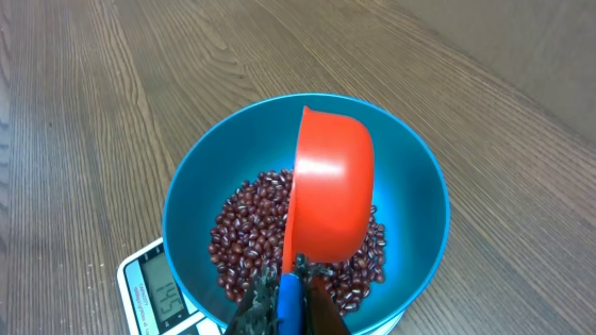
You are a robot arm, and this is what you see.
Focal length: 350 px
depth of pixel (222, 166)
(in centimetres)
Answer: 25.6
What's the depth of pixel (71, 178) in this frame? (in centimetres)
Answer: 35.9
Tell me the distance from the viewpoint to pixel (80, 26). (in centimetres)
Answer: 53.8
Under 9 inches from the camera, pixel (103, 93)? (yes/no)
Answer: no
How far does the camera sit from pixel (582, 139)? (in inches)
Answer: 13.2
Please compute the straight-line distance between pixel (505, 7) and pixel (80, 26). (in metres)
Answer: 0.590
